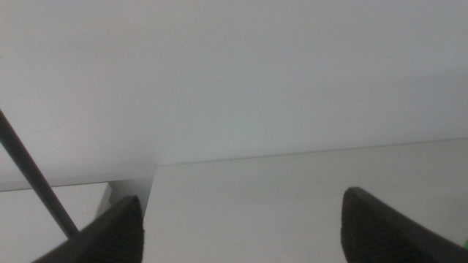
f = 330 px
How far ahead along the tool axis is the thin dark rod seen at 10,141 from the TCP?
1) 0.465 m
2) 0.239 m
2

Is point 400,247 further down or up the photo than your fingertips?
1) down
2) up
1

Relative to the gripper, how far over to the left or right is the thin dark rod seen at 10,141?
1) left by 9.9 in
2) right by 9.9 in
1

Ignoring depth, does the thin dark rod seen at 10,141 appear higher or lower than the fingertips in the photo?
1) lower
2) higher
2

